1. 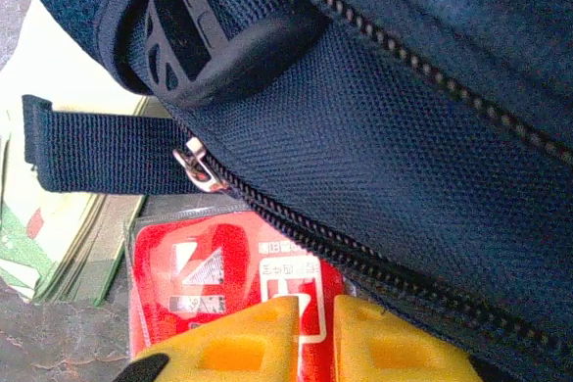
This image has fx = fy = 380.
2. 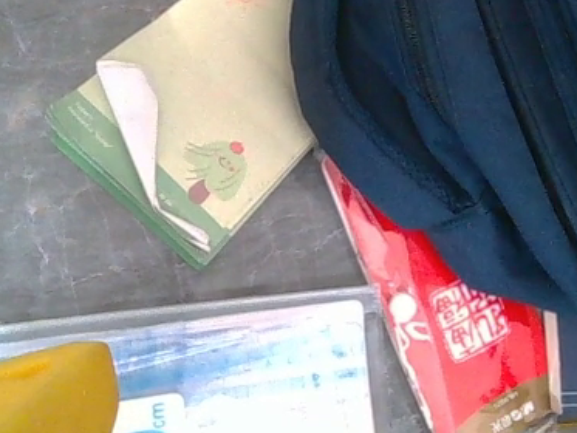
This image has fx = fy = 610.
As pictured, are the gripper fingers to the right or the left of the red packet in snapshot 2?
Left

